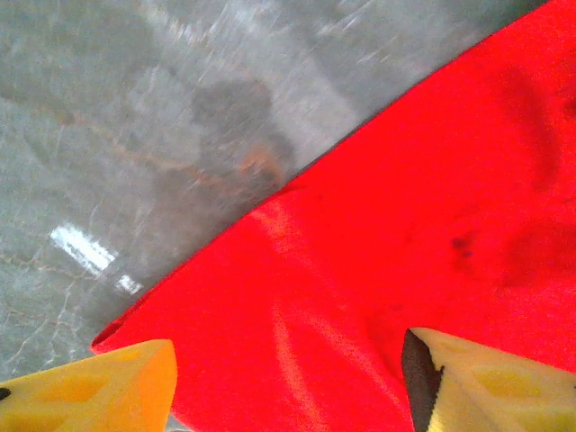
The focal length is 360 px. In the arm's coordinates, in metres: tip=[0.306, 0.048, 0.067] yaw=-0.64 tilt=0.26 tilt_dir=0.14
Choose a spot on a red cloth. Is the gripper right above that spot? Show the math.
Red cloth: at (435, 222)
Where the gripper would land: (264, 265)
Error right in the image ≈ 0.073 m
Error up in the image ≈ 0.014 m
Image right, in the arm's axes = (cos(yaw), sin(yaw)) = (cos(-0.64), sin(-0.64)) = (0.802, -0.597)
Image up, in the arm's axes = (-sin(yaw), cos(yaw)) = (0.597, 0.802)
Move = error right × image right + error up × image up = 0.073 × (0.802, -0.597) + 0.014 × (0.597, 0.802) = (0.067, -0.032) m
Goal = tip + move = (0.306, 0.048) + (0.067, -0.032) = (0.373, 0.016) m
Length of the move = √(0.067² + (-0.032)²) = 0.074 m
Lined up (within 0.02 m)? 0.074 ≥ 0.02, so no
